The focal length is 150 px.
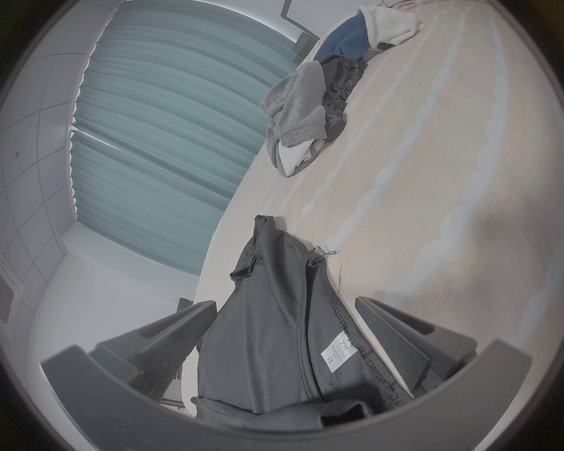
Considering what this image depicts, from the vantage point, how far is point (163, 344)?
4.2 centimetres

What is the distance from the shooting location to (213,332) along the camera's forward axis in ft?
1.13

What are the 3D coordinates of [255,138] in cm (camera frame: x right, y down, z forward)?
(-25.0, -83.7, 133.2)

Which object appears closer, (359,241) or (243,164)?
(359,241)

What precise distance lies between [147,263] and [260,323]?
2803 mm

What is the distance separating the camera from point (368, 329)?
0.09 m

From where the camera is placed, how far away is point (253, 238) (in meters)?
0.31

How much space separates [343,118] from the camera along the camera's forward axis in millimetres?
225

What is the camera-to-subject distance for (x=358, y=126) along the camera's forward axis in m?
0.18

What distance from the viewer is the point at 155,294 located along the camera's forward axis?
1776 mm

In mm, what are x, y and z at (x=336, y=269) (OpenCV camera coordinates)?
(51, 41, 136)

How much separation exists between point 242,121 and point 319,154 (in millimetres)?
1356

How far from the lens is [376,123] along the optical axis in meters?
0.15

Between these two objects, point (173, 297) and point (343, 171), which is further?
point (173, 297)

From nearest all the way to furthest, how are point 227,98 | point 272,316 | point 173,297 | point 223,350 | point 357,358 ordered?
point 357,358
point 272,316
point 223,350
point 227,98
point 173,297

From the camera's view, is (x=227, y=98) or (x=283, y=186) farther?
(x=227, y=98)

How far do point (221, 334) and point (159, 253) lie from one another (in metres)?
2.44

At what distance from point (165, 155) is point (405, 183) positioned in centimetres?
185.3

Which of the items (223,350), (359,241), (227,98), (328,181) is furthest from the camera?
(227,98)

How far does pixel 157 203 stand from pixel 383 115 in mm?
2143

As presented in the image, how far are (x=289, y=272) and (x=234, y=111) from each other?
1532 millimetres

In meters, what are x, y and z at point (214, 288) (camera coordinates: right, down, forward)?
(-0.275, 0.253, 0.560)

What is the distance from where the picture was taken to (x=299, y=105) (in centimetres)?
20.1
